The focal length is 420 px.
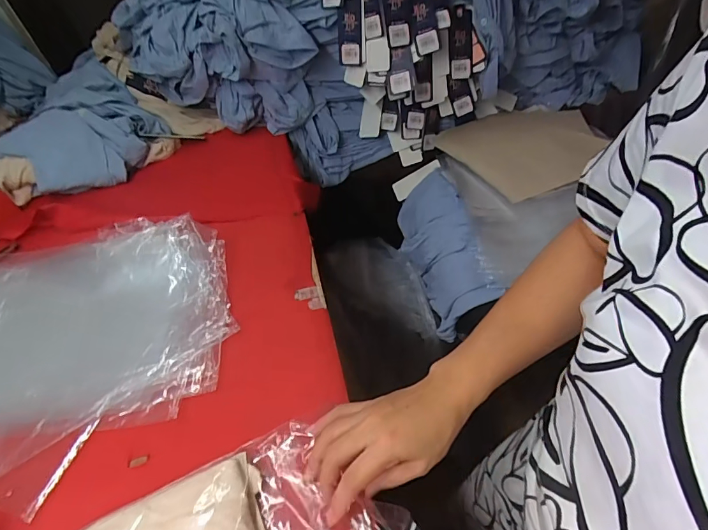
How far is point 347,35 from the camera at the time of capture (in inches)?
29.45

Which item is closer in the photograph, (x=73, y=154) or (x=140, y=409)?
(x=140, y=409)

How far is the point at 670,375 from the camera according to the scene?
19.4 centimetres

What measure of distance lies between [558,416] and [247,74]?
760 millimetres

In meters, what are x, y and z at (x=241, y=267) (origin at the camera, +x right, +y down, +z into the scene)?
(-0.160, 0.003, 0.595)

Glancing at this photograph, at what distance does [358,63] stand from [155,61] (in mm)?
380

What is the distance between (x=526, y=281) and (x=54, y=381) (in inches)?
20.96

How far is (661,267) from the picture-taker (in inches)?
8.15

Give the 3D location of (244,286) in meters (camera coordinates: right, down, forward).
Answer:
(-0.147, 0.030, 0.563)

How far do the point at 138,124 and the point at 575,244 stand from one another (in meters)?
0.829

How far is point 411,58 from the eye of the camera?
28.29 inches

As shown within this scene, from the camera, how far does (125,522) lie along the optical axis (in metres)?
0.361

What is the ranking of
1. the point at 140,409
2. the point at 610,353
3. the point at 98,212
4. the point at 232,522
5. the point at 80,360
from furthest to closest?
the point at 98,212 → the point at 80,360 → the point at 140,409 → the point at 232,522 → the point at 610,353

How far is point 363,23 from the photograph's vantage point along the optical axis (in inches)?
28.33

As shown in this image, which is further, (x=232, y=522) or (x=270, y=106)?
(x=270, y=106)

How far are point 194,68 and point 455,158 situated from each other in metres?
0.533

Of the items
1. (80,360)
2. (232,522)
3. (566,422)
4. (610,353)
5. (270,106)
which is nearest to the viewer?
(610,353)

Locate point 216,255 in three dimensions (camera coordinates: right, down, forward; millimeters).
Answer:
(-192, -13, 585)

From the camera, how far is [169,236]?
1.977ft

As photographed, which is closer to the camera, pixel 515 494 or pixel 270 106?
pixel 515 494

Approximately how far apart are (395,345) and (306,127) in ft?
1.662

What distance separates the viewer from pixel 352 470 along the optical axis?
0.335 m

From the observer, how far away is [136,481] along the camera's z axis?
40.6cm
